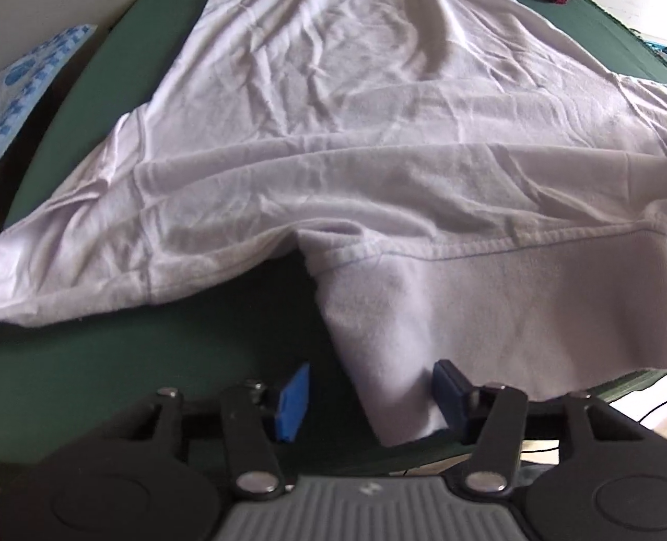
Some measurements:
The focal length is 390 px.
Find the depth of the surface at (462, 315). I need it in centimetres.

The depth is 16.3 centimetres.

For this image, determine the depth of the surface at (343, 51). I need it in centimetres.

Around 30.0 centimetres.

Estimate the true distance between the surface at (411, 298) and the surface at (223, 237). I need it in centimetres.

About 10.1 centimetres apart.

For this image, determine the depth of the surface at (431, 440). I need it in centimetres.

14.4 centimetres.

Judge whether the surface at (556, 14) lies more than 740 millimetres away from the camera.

No.

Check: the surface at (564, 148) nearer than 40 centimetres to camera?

Yes.

